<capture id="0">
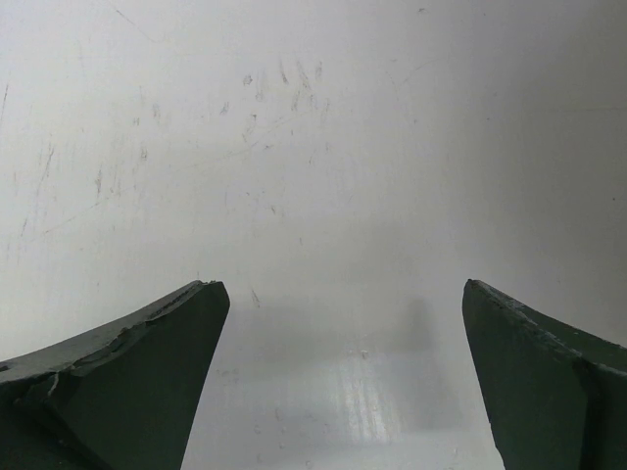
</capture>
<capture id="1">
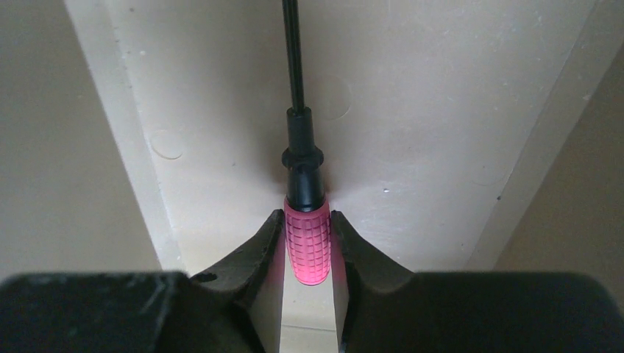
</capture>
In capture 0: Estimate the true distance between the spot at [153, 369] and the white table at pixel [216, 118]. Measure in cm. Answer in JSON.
{"value_cm": 14.0}
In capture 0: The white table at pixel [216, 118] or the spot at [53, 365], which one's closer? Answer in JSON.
{"value": "spot at [53, 365]"}
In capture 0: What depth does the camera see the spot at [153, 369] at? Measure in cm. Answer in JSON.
{"value_cm": 10.4}
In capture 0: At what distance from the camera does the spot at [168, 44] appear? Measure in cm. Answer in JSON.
{"value_cm": 22.6}
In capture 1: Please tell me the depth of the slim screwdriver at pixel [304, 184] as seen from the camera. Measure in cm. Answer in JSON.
{"value_cm": 12.7}
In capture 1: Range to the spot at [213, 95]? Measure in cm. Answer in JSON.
{"value_cm": 13.4}
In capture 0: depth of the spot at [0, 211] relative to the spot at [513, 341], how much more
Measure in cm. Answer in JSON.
{"value_cm": 9.9}
